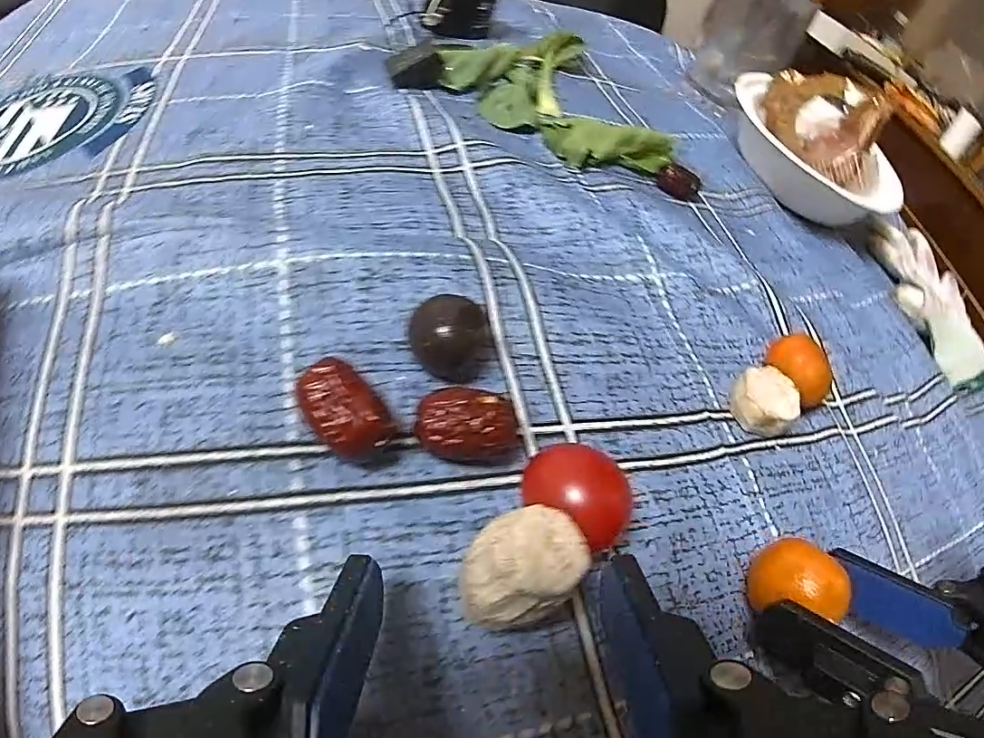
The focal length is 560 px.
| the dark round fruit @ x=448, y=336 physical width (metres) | 0.027 |
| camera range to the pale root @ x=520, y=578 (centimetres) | 12.1 |
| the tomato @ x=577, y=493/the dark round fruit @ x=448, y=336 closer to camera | tomato |
